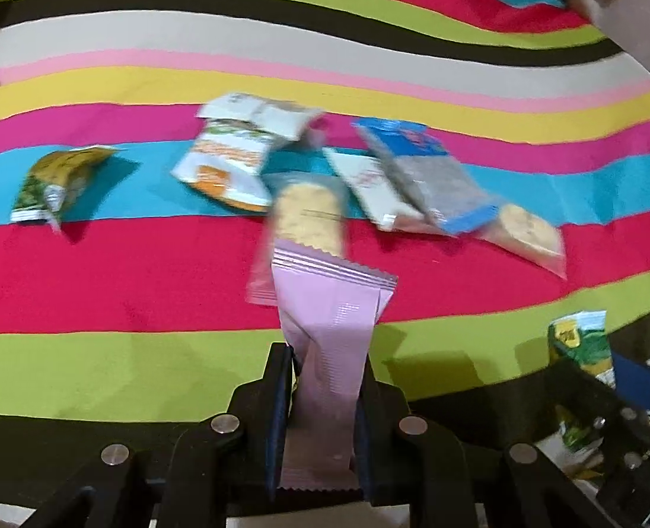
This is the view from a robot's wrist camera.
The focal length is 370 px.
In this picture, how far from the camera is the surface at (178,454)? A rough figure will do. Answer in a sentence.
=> That's 6 cm.
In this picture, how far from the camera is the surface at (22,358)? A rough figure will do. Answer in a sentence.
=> That's 13 cm.
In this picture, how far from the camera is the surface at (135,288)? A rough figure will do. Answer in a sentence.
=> That's 17 cm.
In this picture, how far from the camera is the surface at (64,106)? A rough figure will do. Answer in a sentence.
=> That's 20 cm.
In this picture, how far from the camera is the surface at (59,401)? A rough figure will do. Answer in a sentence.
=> That's 13 cm.
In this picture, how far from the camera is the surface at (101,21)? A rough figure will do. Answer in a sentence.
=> That's 24 cm.
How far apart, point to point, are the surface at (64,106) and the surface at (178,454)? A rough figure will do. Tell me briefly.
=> Straight line: 27 cm.
